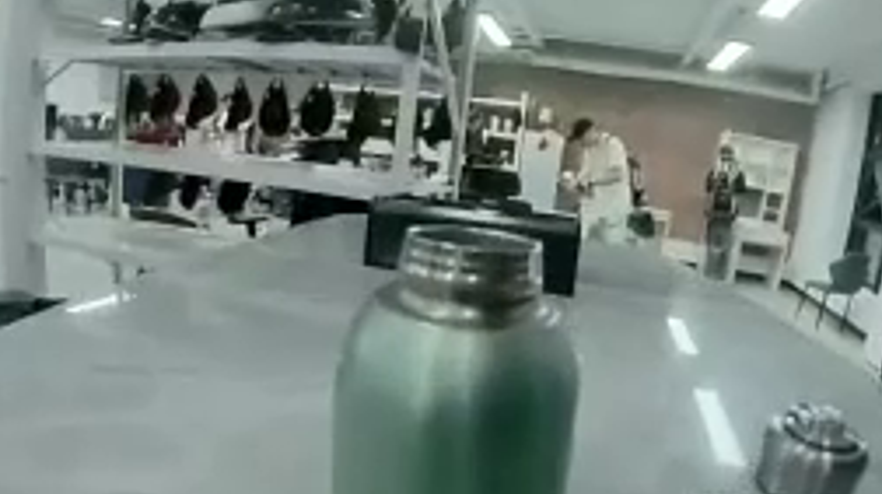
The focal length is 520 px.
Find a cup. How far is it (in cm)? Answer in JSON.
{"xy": [456, 432], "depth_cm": 13.2}
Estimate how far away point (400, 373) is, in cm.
13.5
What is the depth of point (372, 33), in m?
1.837
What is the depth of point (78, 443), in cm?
20.5
